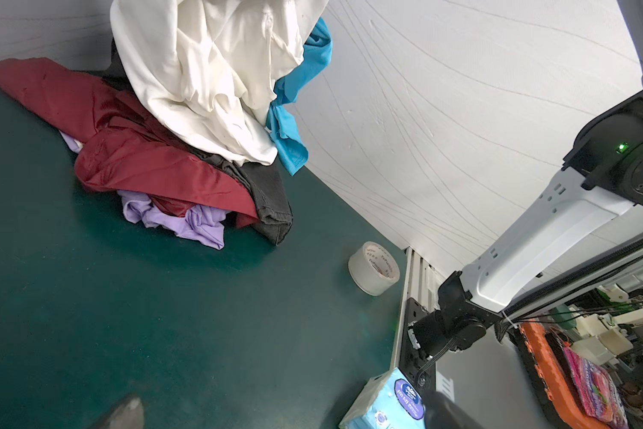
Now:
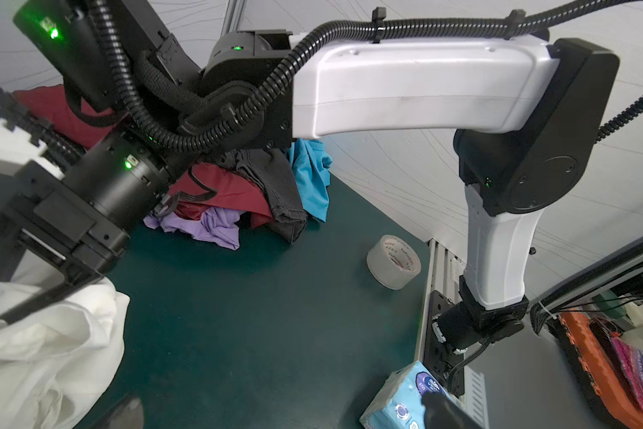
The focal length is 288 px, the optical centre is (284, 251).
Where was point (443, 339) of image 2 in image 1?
[418, 346]
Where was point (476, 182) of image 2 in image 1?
moved
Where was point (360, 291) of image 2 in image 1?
[342, 296]
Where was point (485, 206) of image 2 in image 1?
moved
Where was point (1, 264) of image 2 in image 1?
moved
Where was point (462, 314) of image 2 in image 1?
[436, 321]
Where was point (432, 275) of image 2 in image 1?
[408, 282]
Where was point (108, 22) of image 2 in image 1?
moved
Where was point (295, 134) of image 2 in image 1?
moved
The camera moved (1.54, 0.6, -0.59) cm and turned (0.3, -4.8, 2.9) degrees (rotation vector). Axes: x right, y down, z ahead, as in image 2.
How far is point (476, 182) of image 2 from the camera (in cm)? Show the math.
In image 1: it moved, so can't triangulate
Estimated depth ≈ 27.4 cm
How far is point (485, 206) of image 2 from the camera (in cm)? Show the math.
In image 1: it moved, so can't triangulate
Estimated depth ≈ 27.7 cm
